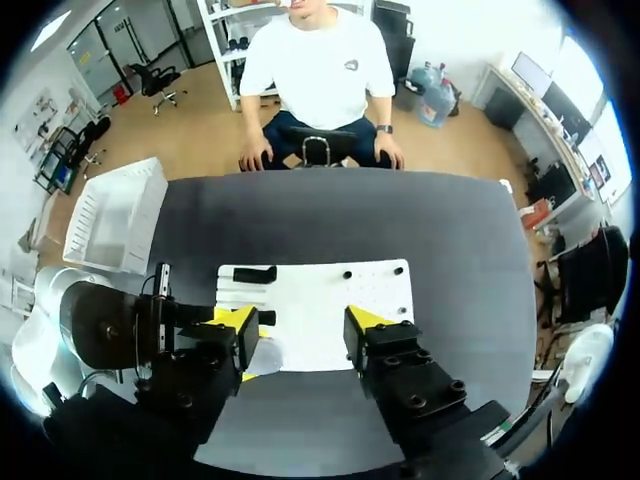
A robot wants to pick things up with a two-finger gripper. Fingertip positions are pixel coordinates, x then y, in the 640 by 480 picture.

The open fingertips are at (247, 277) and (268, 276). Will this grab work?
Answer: No

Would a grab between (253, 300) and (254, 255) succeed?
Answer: Yes

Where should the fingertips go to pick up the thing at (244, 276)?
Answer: [[257, 291], [258, 263]]

